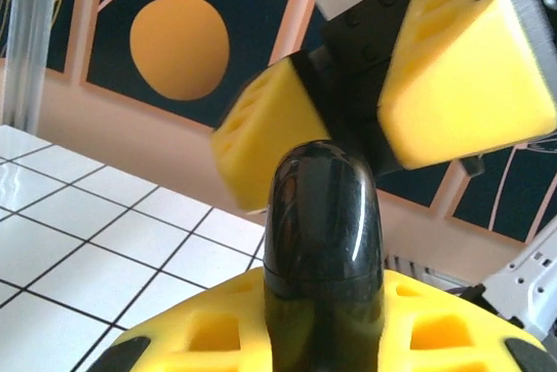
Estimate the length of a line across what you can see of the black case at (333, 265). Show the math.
Physical span ≈ 2.0 cm
Edge pixels: (263, 267), (381, 264)
Apparent span = √((381 − 263)² + (267 − 264)²) = 118 px
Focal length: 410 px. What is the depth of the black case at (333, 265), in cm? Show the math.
Depth = focal length × physical span ÷ apparent span = 410 × 2.0 ÷ 118 = 6.9 cm
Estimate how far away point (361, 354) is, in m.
0.068
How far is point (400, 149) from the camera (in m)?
0.083
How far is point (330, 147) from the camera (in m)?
0.074
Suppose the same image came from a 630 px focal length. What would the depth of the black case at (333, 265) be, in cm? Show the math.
Depth = focal length × physical span ÷ apparent span = 630 × 2.0 ÷ 118 = 10.7 cm
